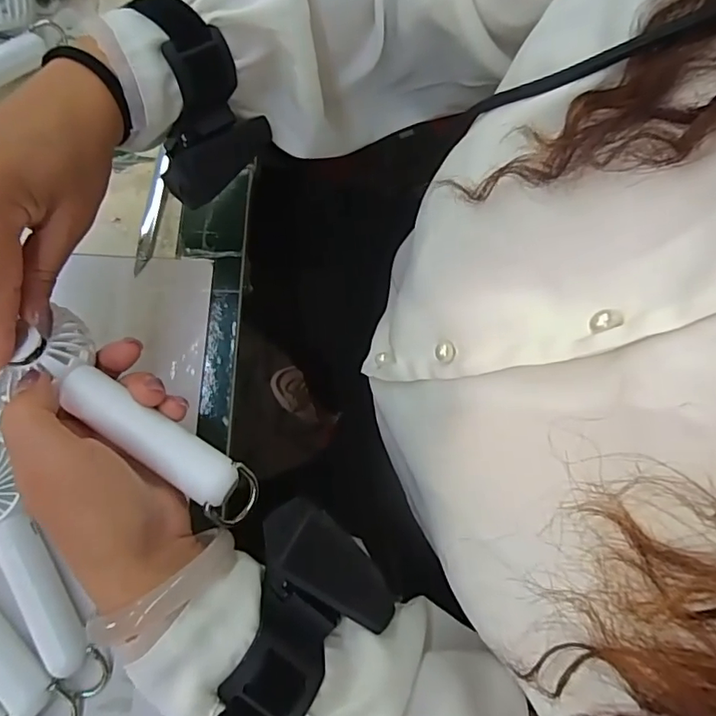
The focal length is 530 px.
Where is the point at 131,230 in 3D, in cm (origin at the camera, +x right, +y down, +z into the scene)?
(-17.2, -9.7, 36.9)

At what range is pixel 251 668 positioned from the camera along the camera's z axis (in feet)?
0.723

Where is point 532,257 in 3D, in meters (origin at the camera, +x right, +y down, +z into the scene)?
(0.067, -0.042, 0.224)

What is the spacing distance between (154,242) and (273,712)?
294mm

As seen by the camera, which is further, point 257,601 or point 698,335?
point 257,601

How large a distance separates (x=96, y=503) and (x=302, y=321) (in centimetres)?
51.5

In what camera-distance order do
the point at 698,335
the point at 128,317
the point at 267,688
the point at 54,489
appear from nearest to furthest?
the point at 698,335, the point at 54,489, the point at 267,688, the point at 128,317

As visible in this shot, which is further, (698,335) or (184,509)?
(184,509)

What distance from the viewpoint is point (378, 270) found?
26.98 inches

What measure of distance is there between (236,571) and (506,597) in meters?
0.112

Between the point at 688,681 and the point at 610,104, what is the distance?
180mm

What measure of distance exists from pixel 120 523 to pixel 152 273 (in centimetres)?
21.1

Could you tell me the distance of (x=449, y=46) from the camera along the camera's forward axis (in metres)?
0.306

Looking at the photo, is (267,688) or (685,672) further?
(267,688)

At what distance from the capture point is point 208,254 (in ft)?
1.224

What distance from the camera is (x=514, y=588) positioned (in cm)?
20.0

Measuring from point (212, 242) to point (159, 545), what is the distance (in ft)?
0.739

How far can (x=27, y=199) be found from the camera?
202mm

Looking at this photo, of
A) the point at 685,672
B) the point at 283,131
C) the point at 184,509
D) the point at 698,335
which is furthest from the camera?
the point at 283,131

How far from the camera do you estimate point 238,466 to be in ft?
0.844

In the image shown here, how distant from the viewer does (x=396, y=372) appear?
289 millimetres

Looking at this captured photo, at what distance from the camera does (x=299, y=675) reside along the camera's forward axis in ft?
0.755

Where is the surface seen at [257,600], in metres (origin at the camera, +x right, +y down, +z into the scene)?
(-0.046, 0.105, 0.237)
